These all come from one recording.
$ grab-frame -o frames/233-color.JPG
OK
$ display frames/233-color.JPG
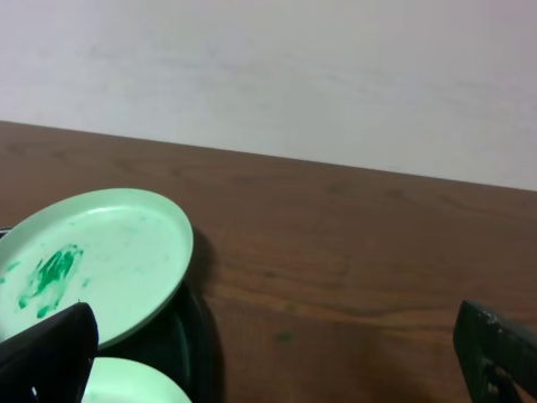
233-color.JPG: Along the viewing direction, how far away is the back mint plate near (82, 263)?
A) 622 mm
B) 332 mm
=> B
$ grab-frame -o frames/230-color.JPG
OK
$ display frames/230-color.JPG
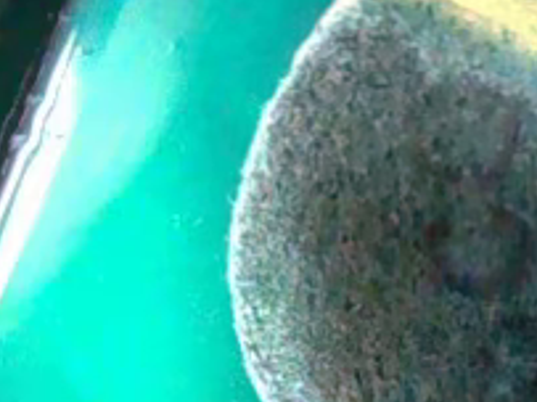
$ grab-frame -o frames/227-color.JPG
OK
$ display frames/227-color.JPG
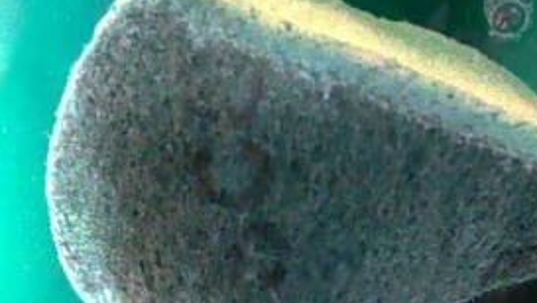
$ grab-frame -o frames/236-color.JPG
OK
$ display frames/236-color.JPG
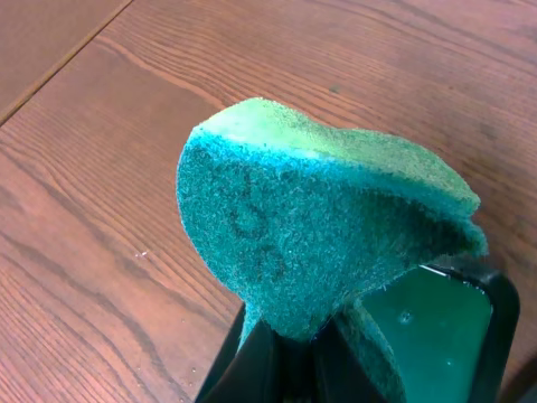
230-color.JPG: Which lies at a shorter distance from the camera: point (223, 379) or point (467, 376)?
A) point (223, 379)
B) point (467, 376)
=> B
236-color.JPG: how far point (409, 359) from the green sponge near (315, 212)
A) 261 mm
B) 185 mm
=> A
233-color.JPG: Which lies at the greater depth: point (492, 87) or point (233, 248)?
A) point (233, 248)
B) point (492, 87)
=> B
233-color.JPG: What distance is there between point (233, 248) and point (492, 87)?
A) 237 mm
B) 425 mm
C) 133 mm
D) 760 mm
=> B
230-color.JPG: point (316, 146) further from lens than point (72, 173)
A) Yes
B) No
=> B
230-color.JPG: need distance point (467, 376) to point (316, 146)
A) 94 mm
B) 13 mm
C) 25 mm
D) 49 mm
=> C
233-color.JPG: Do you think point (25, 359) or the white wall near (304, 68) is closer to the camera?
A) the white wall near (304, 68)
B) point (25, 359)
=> B
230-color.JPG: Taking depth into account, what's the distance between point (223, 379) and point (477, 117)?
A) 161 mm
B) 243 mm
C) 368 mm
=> A
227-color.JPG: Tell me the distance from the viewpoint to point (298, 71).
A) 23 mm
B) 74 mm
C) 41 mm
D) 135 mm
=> B
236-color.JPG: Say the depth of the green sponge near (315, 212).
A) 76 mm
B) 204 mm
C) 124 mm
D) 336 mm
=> A
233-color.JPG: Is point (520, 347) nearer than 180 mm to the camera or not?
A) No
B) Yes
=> B
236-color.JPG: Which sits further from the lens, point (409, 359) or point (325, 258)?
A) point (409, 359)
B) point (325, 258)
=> A
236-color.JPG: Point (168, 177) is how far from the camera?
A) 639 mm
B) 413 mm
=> B
